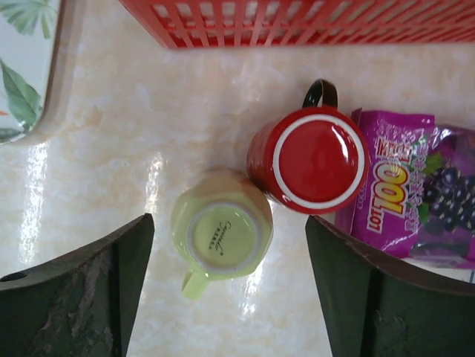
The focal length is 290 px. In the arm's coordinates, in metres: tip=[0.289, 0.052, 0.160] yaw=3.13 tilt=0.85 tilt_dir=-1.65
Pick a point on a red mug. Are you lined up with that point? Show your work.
Red mug: pixel (311, 158)
Spot straight below the gripper: (226, 211)
Offset right in the image ~ 0.063 m
Offset up in the image ~ 0.036 m
Image right, in the arm's axes = (cos(yaw), sin(yaw)) = (cos(3.13), sin(3.13)) = (-1.000, 0.012)
Image up, in the arm's axes = (-sin(yaw), cos(yaw)) = (-0.012, -1.000)
Move = offset right * image right + offset up * image up = 0.063 * (-1.000, 0.012) + 0.036 * (-0.012, -1.000) = (-0.063, -0.035) m
Target = tip + move = (0.289, 0.052) + (-0.063, -0.035) = (0.226, 0.017) m
Distance to move = sqrt((-0.063)**2 + (-0.035)**2) = 0.072 m
Lined up (within 0.02 m)? 0.072 >= 0.02, so no
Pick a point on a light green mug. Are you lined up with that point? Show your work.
Light green mug: pixel (221, 232)
Spot straight below the gripper: (226, 211)
Offset right in the image ~ -0.004 m
Offset up in the image ~ -0.013 m
Image right, in the arm's axes = (cos(yaw), sin(yaw)) = (cos(3.13), sin(3.13)) = (-1.000, 0.012)
Image up, in the arm's axes = (-sin(yaw), cos(yaw)) = (-0.012, -1.000)
Move = offset right * image right + offset up * image up = -0.004 * (-1.000, 0.012) + (-0.013) * (-0.012, -1.000) = (0.004, 0.013) m
Target = tip + move = (0.289, 0.052) + (0.004, 0.013) = (0.293, 0.065) m
Distance to move = sqrt(0.004**2 + 0.013**2) = 0.014 m
Lined up (within 0.02 m)? 0.014 < 0.02, so yes
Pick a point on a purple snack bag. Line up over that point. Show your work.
Purple snack bag: pixel (416, 186)
Spot straight below the gripper: (226, 211)
Offset right in the image ~ 0.160 m
Offset up in the image ~ 0.015 m
Image right, in the arm's axes = (cos(yaw), sin(yaw)) = (cos(3.13), sin(3.13)) = (-1.000, 0.012)
Image up, in the arm's axes = (-sin(yaw), cos(yaw)) = (-0.012, -1.000)
Move = offset right * image right + offset up * image up = 0.160 * (-1.000, 0.012) + 0.015 * (-0.012, -1.000) = (-0.160, -0.013) m
Target = tip + move = (0.289, 0.052) + (-0.160, -0.013) = (0.129, 0.039) m
Distance to move = sqrt((-0.160)**2 + (-0.013)**2) = 0.161 m
Lined up before moving (within 0.02 m)? 0.161 >= 0.02, so no
